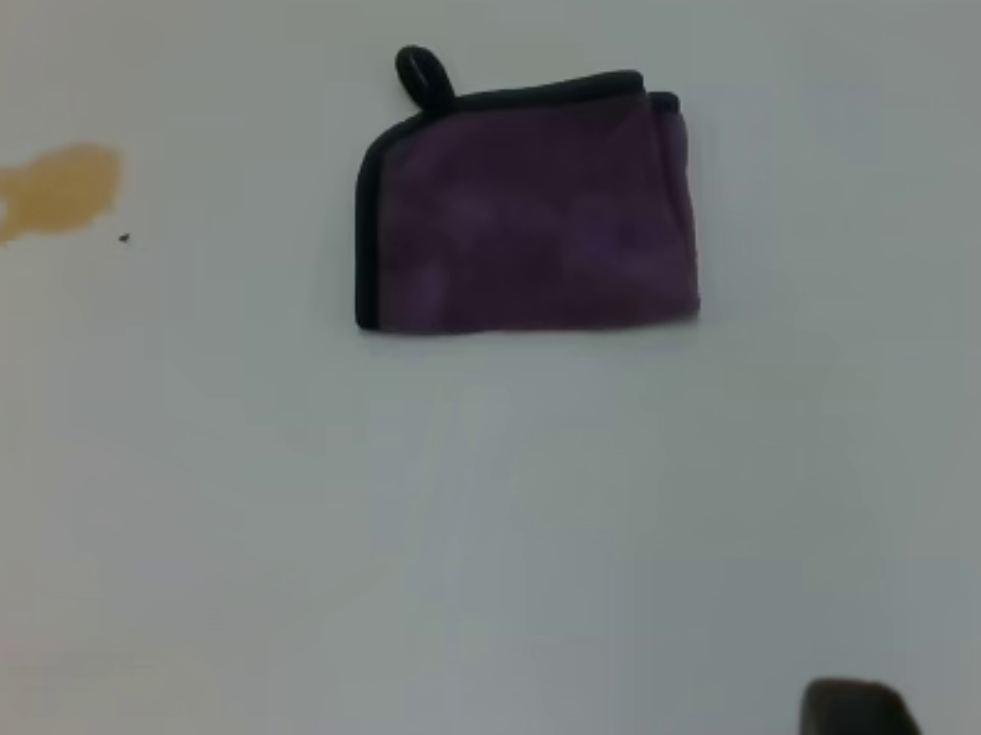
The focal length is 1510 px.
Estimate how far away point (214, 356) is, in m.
0.555
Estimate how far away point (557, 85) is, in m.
0.618
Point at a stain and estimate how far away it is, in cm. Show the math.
Location: (63, 187)
Edge pixels: (5, 204), (121, 175)
Size in pixels = sqrt((121 - 5)**2 + (204 - 175)**2) = 120 px
Physical size ~ 4.5 cm
Depth = focal length * physical size / size in pixels = 1510 * 4.5 / 120 = 56.6 cm
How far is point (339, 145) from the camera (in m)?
0.609
